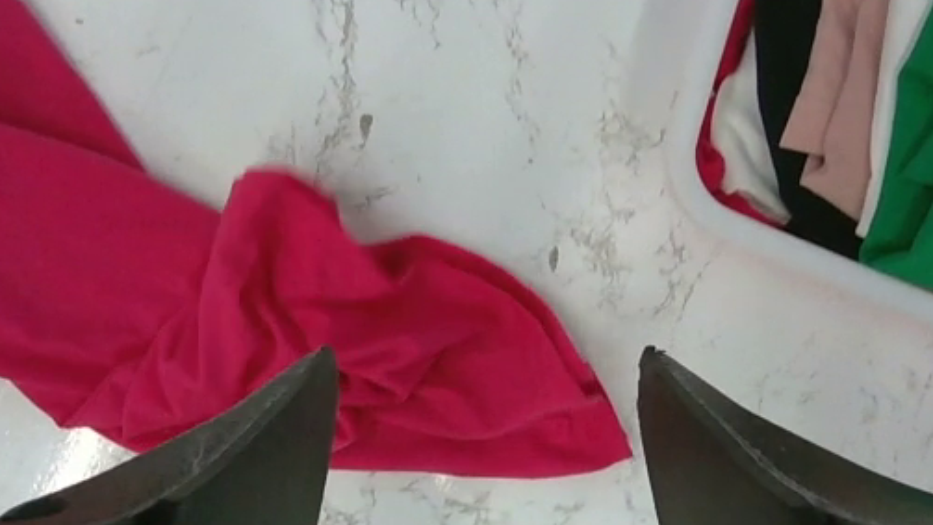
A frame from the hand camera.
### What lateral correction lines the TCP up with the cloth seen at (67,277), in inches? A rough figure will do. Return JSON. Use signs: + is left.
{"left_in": 8}

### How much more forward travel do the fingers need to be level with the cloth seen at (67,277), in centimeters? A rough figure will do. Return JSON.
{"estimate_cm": 15}

